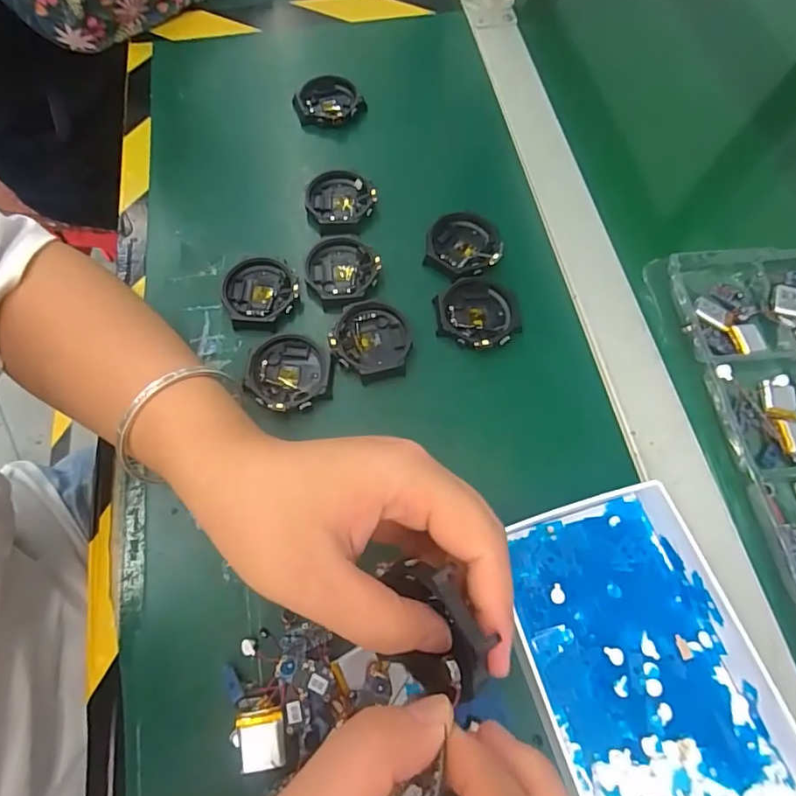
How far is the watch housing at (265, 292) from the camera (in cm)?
32.5
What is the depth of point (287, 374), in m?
0.295
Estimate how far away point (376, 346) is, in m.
0.306
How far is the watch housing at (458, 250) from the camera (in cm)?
33.9
